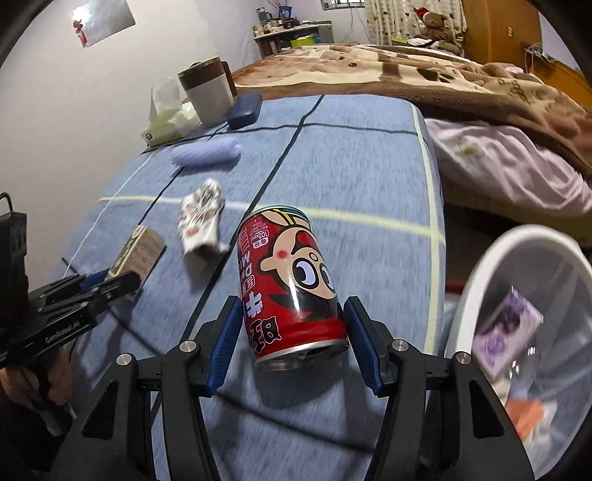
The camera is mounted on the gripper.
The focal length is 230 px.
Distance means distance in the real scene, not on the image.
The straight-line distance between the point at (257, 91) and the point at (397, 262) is 43 centimeters.
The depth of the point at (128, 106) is 92 centimeters.
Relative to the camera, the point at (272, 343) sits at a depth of 9 centimeters.
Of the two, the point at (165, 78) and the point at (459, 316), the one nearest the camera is the point at (459, 316).
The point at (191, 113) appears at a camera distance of 39 centimeters.
